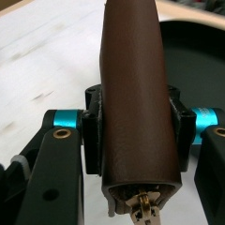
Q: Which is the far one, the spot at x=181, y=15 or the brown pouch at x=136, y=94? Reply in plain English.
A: The spot at x=181, y=15 is the more distant one.
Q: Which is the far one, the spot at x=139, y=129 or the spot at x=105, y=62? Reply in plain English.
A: The spot at x=105, y=62 is the more distant one.
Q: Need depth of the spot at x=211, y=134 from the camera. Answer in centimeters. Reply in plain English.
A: Looks like 7.4 cm.
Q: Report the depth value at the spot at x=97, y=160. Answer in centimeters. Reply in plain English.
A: It's 9.0 cm away.
